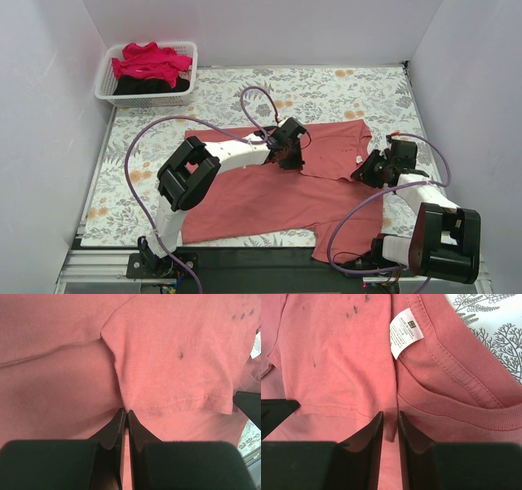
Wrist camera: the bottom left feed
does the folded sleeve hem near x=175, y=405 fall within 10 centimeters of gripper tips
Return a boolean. true
